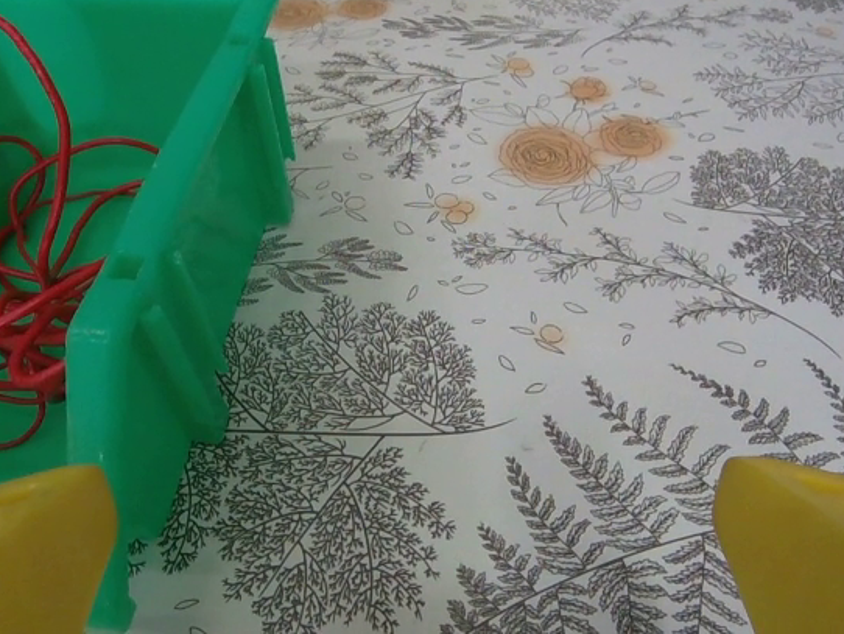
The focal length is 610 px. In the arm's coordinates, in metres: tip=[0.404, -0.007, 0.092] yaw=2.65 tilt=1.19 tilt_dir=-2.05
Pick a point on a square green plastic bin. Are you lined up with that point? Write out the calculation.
Square green plastic bin: at (170, 66)
Spot straight below the gripper: (421, 614)
Gap right in the image ≈ -0.085 m
Gap up in the image ≈ 0.160 m
Image right, in the arm's axes = (cos(yaw), sin(yaw)) = (cos(2.65), sin(2.65)) = (-0.882, 0.472)
Image up, in the arm's axes = (-sin(yaw), cos(yaw)) = (-0.472, -0.882)
Move = gap right × image right + gap up × image up = -0.085 × (-0.882, 0.472) + 0.160 × (-0.472, -0.882) = (-0.001, -0.181) m
Target = tip + move = (0.404, -0.007) + (-0.001, -0.181) = (0.403, -0.188) m
Distance to move = √((-0.001)² + (-0.181)²) = 0.181 m
Lined up (within 0.02 m)? 0.181 ≥ 0.02, so no
